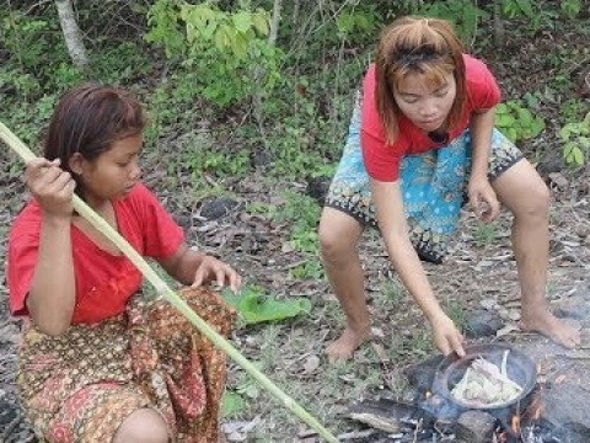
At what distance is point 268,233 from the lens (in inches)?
191

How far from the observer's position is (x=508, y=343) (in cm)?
362

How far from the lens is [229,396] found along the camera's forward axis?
355 cm

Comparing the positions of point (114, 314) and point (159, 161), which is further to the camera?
point (159, 161)

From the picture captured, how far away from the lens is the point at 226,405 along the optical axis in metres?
3.50

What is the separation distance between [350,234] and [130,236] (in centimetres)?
94

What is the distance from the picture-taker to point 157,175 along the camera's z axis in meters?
5.64

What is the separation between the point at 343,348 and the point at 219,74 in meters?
2.50

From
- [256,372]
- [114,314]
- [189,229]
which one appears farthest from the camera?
[189,229]

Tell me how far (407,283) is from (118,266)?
97cm

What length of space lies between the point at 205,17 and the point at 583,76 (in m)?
2.59

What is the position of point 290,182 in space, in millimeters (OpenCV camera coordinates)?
(-24, -220, 5353)

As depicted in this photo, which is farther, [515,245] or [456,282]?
[456,282]

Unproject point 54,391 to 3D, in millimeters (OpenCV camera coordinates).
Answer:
(-662, 469, 2606)

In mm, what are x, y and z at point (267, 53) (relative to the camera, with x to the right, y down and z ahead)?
(-156, -950, 5339)

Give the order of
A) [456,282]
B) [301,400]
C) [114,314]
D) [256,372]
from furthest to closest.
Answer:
[456,282] > [301,400] > [114,314] > [256,372]

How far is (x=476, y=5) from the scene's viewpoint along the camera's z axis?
20.3ft

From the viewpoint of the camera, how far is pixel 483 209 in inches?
133

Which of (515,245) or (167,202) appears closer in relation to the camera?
(515,245)

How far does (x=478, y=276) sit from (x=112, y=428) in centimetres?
226

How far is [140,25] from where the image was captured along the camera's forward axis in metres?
7.36

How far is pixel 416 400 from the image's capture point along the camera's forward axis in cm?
325

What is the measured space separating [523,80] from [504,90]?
7.1 inches
